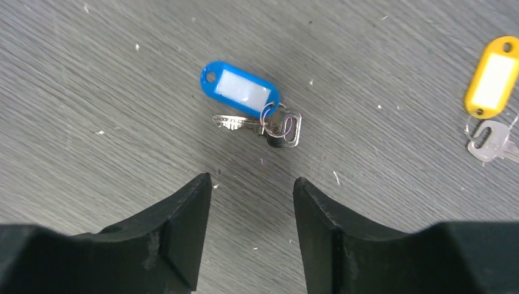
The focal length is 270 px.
Scanning the photo from the right edge inward, does the yellow-orange key at (x=492, y=82) show up later than the blue plastic tag at (x=235, y=87)?
[A] no [B] yes
Answer: [A] no
Which way in the image should the blue plastic tag at (x=235, y=87) be dragged so it ends up nearer the yellow-orange key at (x=492, y=82), right or left?
[A] left [B] right
Answer: [B] right
